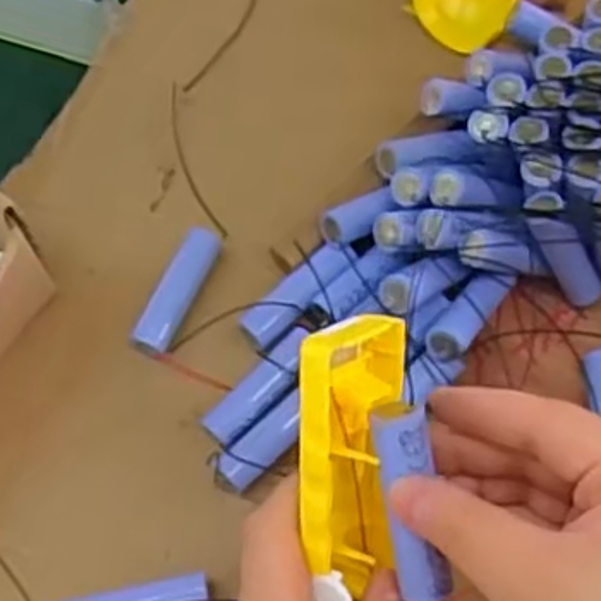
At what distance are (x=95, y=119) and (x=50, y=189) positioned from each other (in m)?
0.047

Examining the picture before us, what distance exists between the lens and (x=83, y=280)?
519 millimetres

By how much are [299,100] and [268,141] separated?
1.28 inches

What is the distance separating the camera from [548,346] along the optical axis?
1.576ft

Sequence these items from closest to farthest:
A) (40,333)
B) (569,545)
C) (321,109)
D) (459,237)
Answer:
(569,545) < (459,237) < (40,333) < (321,109)

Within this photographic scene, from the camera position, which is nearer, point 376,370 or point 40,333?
point 376,370

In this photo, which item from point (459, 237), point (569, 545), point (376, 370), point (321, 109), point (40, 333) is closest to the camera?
point (569, 545)

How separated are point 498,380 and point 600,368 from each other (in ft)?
0.157

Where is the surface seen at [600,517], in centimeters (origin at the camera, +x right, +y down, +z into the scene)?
(8.4, 6.1, 27.8)

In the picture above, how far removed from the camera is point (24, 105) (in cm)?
57.7

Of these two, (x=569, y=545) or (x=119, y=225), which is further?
(x=119, y=225)

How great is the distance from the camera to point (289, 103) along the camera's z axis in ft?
1.872

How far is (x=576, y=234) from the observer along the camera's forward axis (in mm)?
459

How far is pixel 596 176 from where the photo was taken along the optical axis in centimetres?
44.1

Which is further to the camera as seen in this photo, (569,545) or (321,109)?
(321,109)

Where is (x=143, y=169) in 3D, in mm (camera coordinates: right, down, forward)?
(-80, -67, 542)

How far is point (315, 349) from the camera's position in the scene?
0.311 m

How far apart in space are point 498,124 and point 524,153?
1.8cm

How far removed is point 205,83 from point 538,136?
197mm

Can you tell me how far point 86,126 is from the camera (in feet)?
1.829

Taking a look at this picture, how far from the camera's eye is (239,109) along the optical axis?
56.5 centimetres

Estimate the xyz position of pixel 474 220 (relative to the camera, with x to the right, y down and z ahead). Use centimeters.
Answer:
(7.7, -3.5, 44.9)

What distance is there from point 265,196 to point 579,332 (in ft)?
0.586
